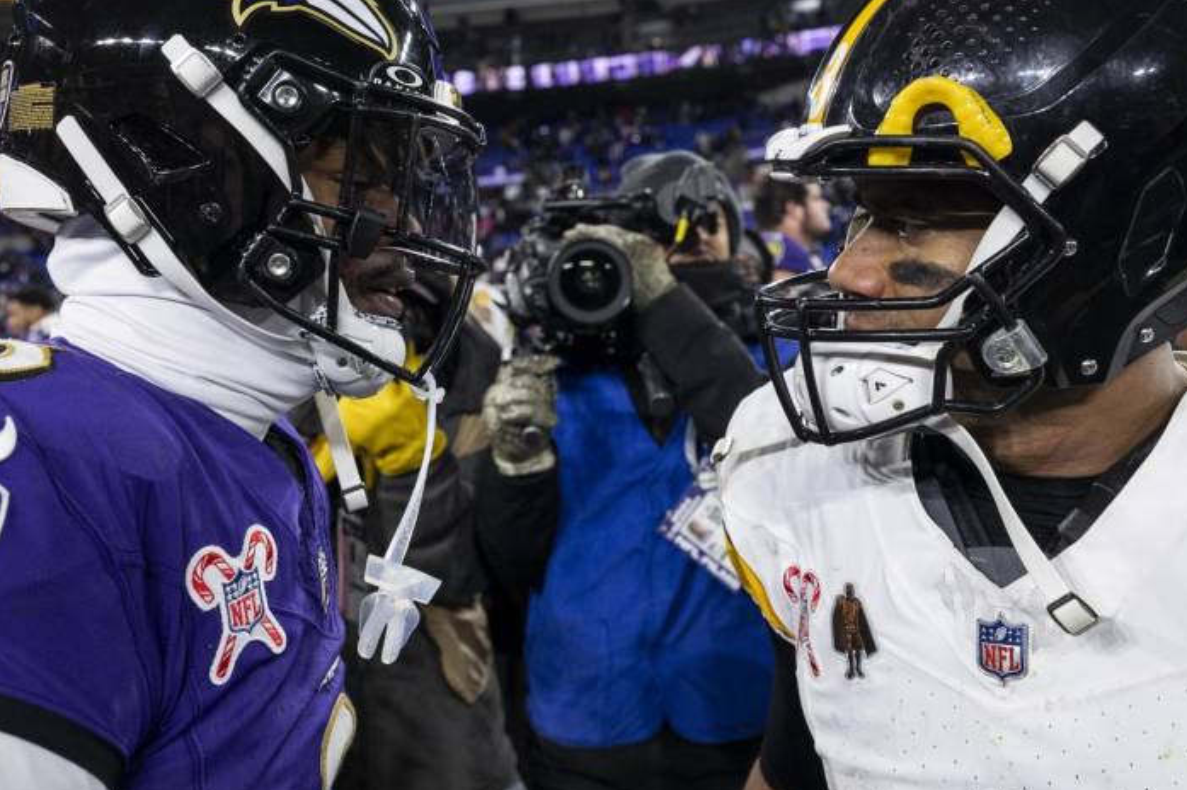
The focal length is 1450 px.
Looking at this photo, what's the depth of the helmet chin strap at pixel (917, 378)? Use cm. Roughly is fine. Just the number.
82
